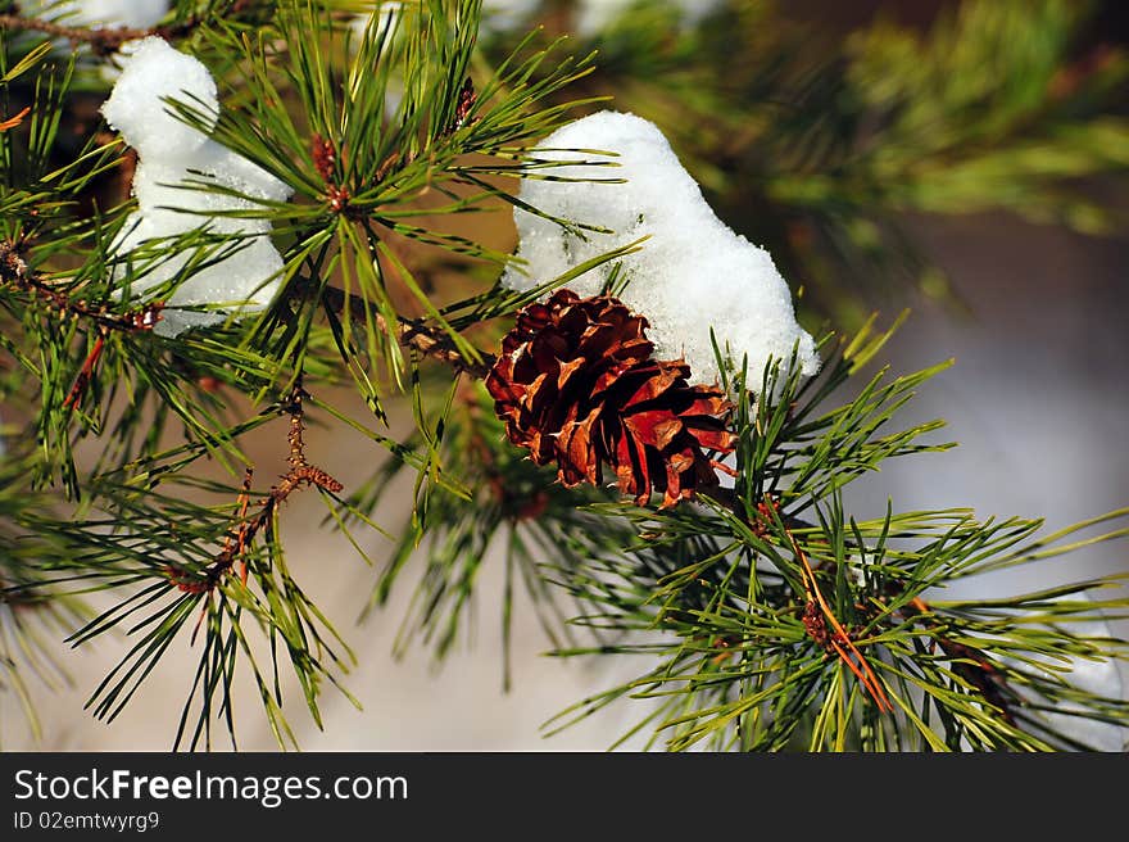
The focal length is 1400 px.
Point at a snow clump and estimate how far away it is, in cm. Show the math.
Pixel: (671, 253)
Edge pixels: (535, 150), (812, 374)
Span in the image = sqrt((812 - 535)^2 + (374 - 150)^2) = 356 px
Physical span ≈ 7.0 cm
Distance from the camera = focal length * physical span / span in the image = 1400 * 7.0 / 356 = 27.5 cm
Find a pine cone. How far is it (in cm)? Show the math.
Pixel: (607, 401)
Edge pixels: (507, 336), (715, 472)
Span in the image = sqrt((715 - 507)^2 + (472 - 336)^2) = 249 px
Physical span ≈ 4.7 cm
Distance from the camera = focal length * physical span / span in the image = 1400 * 4.7 / 249 = 26.4 cm
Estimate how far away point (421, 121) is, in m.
0.257
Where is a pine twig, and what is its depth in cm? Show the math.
Pixel: (266, 507)
Edge pixels: (196, 592), (307, 394)
Span in the image = sqrt((307 - 196)^2 + (592 - 394)^2) = 227 px
Physical span ≈ 4.2 cm
Distance from the camera = focal length * physical span / span in the image = 1400 * 4.2 / 227 = 25.9 cm
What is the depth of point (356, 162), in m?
0.250
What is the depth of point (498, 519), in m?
0.351
